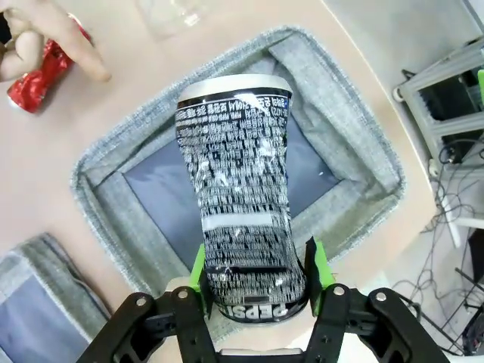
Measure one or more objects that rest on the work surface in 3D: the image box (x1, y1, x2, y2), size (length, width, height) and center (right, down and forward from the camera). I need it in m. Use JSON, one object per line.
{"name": "gray fabric storage basket", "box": [71, 26, 405, 296], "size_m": [0.291, 0.223, 0.086], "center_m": [0.001, -0.001, 0.277]}

